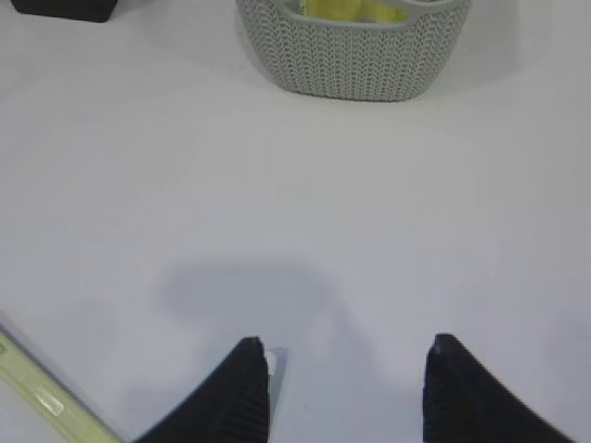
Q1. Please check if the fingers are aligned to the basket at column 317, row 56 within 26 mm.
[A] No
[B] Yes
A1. A

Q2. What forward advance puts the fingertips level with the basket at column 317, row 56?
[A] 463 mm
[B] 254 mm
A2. B

